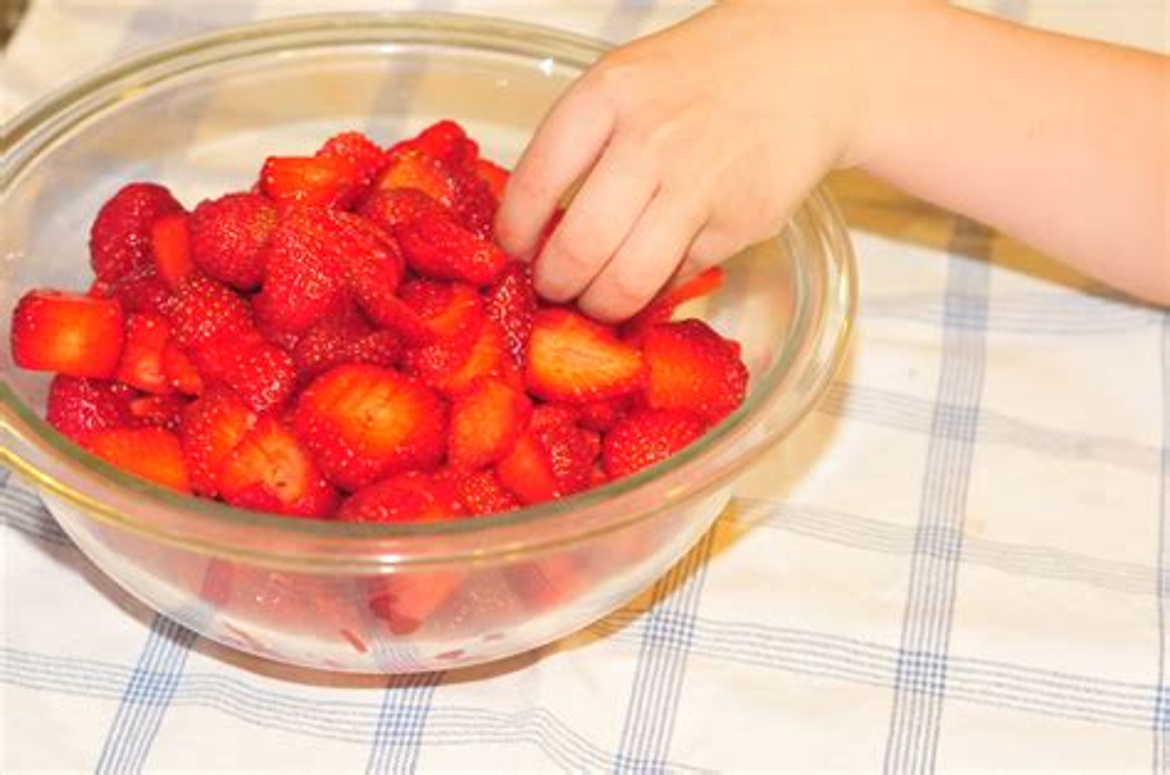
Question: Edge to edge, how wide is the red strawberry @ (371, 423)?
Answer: 31 millimetres.

